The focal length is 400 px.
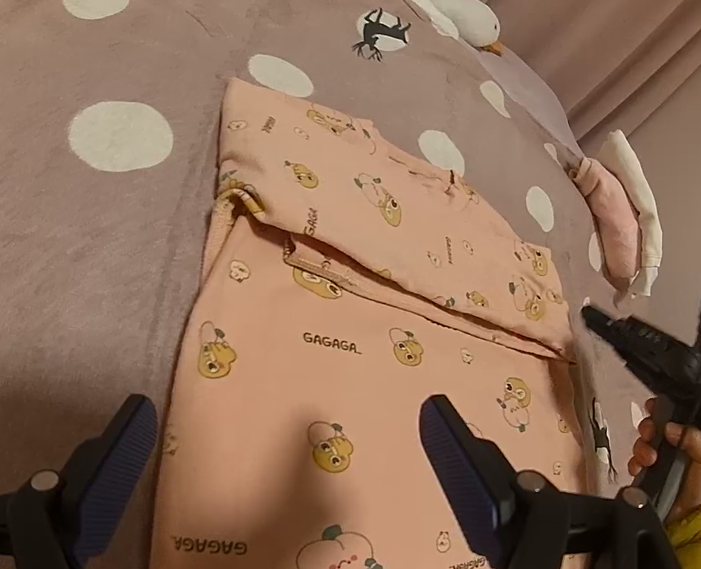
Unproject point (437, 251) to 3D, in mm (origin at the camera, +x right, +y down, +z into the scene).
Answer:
(71, -27, 315)

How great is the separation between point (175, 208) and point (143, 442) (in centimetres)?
13.5

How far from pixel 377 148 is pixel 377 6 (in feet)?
0.80

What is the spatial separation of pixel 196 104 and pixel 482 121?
384 millimetres

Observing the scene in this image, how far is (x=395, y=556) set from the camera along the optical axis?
15.8 centimetres

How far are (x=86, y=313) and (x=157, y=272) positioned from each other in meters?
0.04

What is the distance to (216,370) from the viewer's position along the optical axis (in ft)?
0.52

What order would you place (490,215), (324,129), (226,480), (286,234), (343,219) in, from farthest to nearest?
(490,215) > (324,129) > (343,219) > (286,234) > (226,480)

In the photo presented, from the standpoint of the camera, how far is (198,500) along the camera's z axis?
12.5 centimetres

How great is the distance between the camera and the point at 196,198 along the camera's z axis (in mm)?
204

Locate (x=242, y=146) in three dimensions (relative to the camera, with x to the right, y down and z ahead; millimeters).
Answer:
(-68, -91, 240)

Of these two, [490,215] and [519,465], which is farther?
[490,215]

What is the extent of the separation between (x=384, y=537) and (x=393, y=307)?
0.14m

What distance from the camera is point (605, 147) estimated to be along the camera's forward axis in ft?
1.93

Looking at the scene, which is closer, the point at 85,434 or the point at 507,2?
the point at 85,434

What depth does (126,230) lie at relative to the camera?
0.17 meters

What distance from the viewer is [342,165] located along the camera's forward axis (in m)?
0.30

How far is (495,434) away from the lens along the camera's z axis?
0.807ft

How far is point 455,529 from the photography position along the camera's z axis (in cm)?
18.6

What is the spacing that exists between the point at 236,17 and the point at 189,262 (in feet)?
0.98

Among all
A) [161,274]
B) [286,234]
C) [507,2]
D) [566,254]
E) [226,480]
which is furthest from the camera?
[507,2]

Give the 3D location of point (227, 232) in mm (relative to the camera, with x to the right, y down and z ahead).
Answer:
(-65, -28, 202)

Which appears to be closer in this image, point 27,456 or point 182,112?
point 27,456
